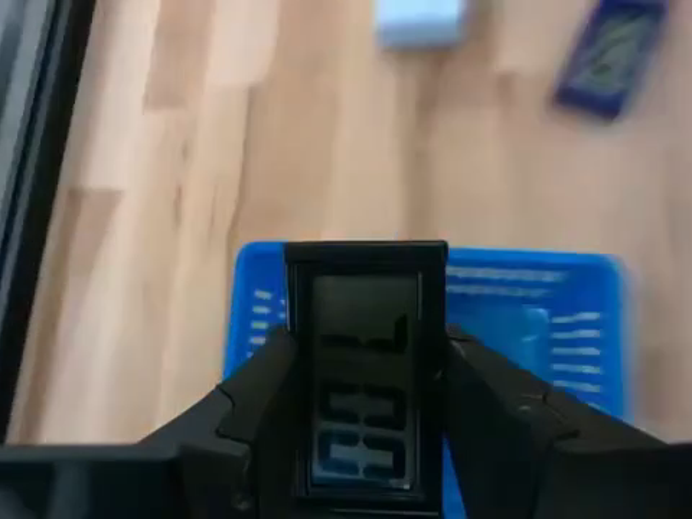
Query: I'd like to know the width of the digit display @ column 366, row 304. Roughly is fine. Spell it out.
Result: Twenty-one millimetres
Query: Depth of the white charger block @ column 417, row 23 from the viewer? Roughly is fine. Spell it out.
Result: Two hundred fifty-three millimetres
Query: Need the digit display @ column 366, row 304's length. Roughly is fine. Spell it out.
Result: Forty-three millimetres
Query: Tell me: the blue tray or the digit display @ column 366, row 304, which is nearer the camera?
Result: The digit display
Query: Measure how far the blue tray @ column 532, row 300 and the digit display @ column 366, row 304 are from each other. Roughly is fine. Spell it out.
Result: One hundred forty millimetres
